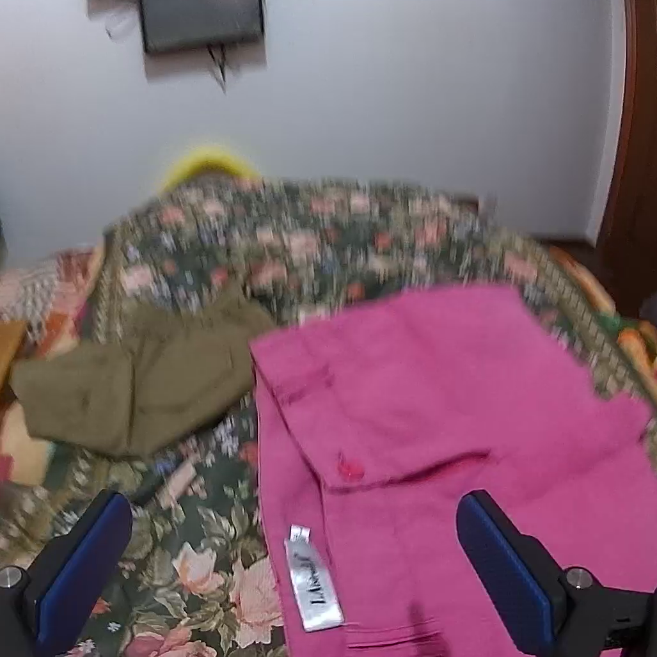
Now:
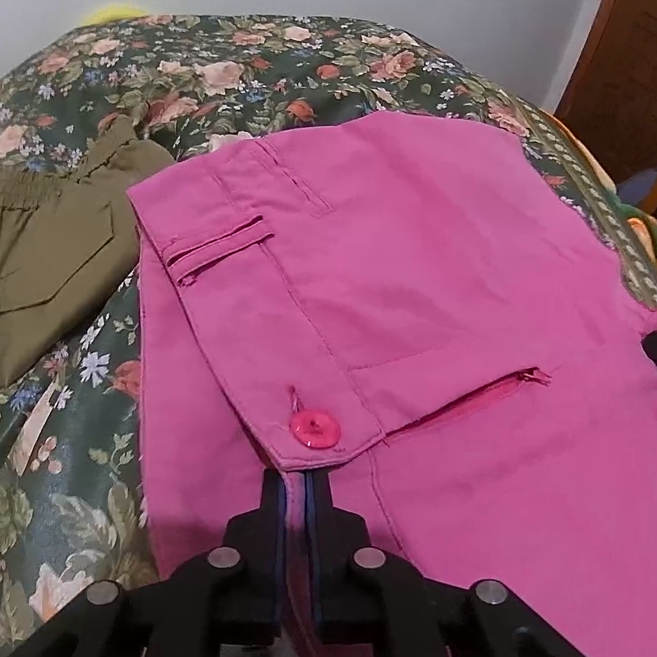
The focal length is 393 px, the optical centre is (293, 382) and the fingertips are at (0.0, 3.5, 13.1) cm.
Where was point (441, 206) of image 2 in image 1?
[440, 355]
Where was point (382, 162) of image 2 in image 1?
[403, 329]
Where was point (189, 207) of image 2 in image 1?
[286, 359]
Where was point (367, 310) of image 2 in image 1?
[384, 420]
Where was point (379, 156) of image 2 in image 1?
[401, 325]
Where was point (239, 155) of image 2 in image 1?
[317, 328]
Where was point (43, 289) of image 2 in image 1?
[178, 399]
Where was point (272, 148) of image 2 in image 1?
[336, 324]
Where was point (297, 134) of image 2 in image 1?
[352, 312]
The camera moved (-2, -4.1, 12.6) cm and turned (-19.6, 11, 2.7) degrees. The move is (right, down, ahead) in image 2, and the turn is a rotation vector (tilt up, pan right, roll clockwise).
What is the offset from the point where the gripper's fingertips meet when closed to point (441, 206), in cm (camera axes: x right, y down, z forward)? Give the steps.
Match in image 1: (440, 355)
Lens distortion: too large to triangulate
Estimated depth ≈ 19.0 cm
Right of the camera ≈ 8.1 cm
Down from the camera ≈ -9.7 cm
Offset = (right, down, depth) - fingertips = (8.1, -9.7, 19.0) - (0.0, 3.5, 13.1) = (8.1, -13.2, 5.9) cm
Is that point where the fingertips would close? no
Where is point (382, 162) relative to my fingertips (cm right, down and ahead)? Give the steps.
Match in image 1: (403, 329)
Lens distortion: too large to triangulate
Estimated depth ≈ 19.4 cm
Right of the camera ≈ 5.0 cm
Down from the camera ≈ -12.5 cm
Offset = (right, down, depth) - fingertips = (5.0, -12.5, 19.4) - (0.0, 3.5, 13.1) = (5.0, -16.0, 6.3) cm
Is that point where the fingertips would close? no
